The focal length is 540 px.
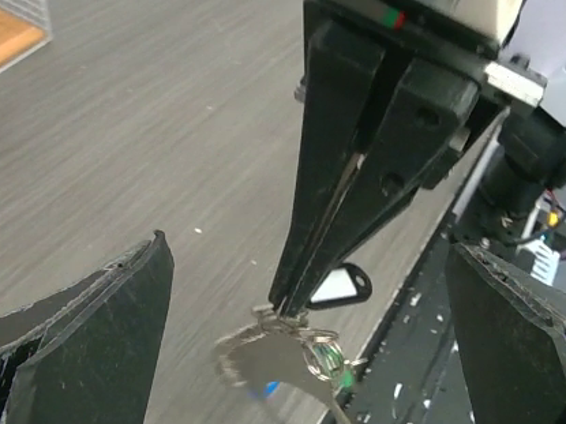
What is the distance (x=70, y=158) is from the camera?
0.542m

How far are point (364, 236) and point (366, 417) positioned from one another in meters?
0.261

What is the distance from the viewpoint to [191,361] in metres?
0.441

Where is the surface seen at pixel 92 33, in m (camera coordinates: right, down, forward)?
(-0.233, -0.219, 0.661)

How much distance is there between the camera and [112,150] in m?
0.557

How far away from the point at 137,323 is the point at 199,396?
32.9 cm

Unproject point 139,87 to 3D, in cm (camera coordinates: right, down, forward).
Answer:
(-16.3, -14.2, 62.0)

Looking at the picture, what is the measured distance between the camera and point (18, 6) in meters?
0.660

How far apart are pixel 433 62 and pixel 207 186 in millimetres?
421

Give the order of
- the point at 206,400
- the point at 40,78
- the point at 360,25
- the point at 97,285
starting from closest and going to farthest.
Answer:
the point at 97,285
the point at 360,25
the point at 206,400
the point at 40,78

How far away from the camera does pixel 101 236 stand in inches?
19.54

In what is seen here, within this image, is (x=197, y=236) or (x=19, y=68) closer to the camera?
(x=197, y=236)

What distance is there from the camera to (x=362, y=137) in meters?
0.179

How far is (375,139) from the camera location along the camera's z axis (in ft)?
0.557

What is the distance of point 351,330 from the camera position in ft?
1.577

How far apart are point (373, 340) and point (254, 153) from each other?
0.239 meters

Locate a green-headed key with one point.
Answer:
(345, 376)

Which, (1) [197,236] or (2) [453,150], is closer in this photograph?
(2) [453,150]
